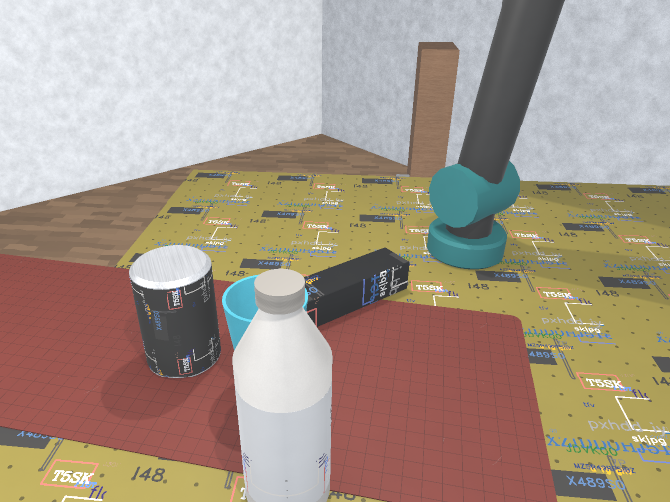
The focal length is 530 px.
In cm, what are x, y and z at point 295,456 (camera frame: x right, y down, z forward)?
(-2.6, 13.4, 34.6)

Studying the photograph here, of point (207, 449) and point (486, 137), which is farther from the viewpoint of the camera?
point (486, 137)

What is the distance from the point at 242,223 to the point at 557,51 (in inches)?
89.41

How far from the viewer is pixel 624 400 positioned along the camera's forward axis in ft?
1.635

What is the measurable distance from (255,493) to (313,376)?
0.115 m

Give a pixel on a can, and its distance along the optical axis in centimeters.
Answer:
(176, 310), 46.3 centimeters

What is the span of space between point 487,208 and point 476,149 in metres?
0.074

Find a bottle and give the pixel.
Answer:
[284, 395]

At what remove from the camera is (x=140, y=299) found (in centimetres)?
46.3

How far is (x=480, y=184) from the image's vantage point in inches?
25.28

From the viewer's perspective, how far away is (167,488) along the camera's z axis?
1.322ft

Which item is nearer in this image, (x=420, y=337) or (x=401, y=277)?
(x=420, y=337)

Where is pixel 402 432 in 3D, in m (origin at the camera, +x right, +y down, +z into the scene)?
(0.056, 0.154, 0.456)

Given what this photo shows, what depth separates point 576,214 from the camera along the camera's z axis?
0.842 meters

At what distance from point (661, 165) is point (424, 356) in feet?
7.455

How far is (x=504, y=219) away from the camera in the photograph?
823 mm

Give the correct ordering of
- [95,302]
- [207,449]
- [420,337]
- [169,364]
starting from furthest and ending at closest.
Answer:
[95,302] → [420,337] → [169,364] → [207,449]

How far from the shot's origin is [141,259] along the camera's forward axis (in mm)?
483

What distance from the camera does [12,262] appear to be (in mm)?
685
